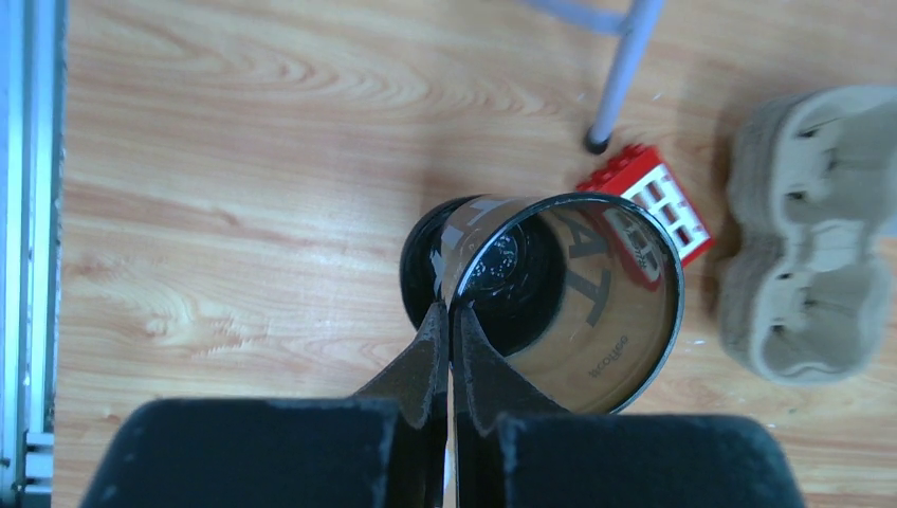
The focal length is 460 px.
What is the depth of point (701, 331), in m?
0.410
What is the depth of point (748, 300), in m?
0.329
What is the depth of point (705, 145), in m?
0.377
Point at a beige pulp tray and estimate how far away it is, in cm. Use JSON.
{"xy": [805, 298], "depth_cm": 37.0}
